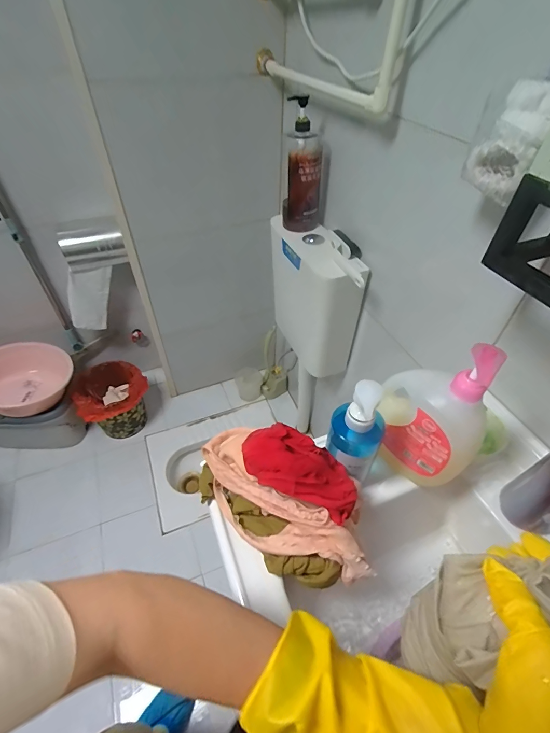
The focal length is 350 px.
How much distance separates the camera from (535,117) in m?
0.385

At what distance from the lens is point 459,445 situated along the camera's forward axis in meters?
0.453

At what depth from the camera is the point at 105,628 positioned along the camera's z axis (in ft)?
0.770

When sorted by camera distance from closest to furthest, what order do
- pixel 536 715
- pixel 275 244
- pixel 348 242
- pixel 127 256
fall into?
1. pixel 536 715
2. pixel 348 242
3. pixel 275 244
4. pixel 127 256

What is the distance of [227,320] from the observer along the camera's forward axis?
1.820 metres

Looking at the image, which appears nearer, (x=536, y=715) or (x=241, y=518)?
(x=536, y=715)

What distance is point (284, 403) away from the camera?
1.725 metres

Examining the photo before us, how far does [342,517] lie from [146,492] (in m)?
1.292

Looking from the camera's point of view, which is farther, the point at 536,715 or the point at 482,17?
the point at 482,17

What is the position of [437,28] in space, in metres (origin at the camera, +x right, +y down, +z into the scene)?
(0.245, -0.511, 0.531)

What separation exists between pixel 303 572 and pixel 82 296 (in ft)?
4.563

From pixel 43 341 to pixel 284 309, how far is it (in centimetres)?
116.5

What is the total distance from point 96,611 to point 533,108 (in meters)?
0.617

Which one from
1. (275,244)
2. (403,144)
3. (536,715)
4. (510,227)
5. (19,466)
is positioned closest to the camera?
(536,715)

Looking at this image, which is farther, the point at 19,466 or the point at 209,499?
the point at 19,466

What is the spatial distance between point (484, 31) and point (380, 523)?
0.776 m

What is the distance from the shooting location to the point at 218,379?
185.0 centimetres

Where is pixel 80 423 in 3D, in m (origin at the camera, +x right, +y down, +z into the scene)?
(-0.843, 0.249, 1.526)

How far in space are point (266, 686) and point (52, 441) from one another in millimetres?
1645

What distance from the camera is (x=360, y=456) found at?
454 millimetres

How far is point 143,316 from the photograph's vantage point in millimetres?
1682

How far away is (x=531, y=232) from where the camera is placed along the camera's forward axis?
473 mm

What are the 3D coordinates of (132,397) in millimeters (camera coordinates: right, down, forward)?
(-614, 133, 1515)
